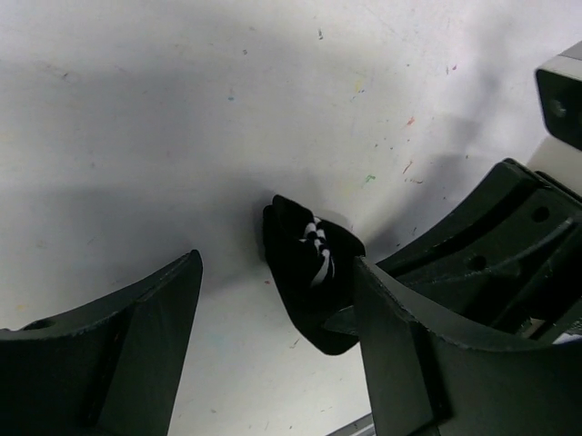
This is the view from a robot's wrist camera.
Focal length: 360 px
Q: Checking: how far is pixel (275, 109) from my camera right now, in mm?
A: Maybe 147 millimeters.
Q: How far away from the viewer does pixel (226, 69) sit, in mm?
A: Somewhere near 130 millimeters.
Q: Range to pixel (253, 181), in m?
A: 0.15 meters, roughly.
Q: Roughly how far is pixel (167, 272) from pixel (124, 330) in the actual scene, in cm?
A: My estimate is 4 centimeters.
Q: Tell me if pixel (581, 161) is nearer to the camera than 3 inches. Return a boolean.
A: false
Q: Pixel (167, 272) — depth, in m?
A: I'd say 0.12 meters.
